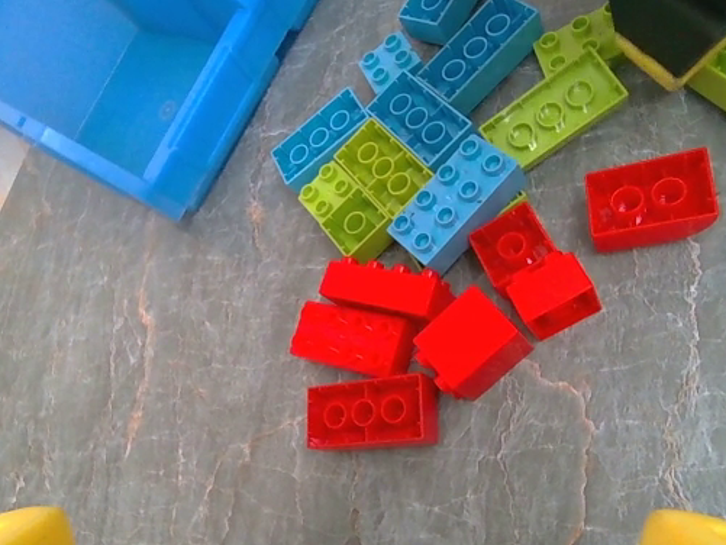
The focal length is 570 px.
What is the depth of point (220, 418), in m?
0.351
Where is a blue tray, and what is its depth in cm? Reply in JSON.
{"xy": [136, 76], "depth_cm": 50.5}
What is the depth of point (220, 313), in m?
0.375
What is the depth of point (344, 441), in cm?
28.1
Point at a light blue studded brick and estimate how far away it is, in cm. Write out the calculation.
Pixel: (471, 190)
Endpoints: (412, 252), (504, 154)
Size in pixels = √((504 - 412)² + (252 - 154)²) = 134 px
True size ≈ 6.1 cm
Depth = focal length × true size / size in pixels = 570 × 6.1 / 134 = 25.9 cm
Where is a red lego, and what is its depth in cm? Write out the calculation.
Pixel: (661, 199)
Endpoints: (642, 160), (660, 243)
Size in pixels = √((660 - 642)² + (243 - 160)²) = 85 px
True size ≈ 3.6 cm
Depth = focal length × true size / size in pixels = 570 × 3.6 / 85 = 24.1 cm
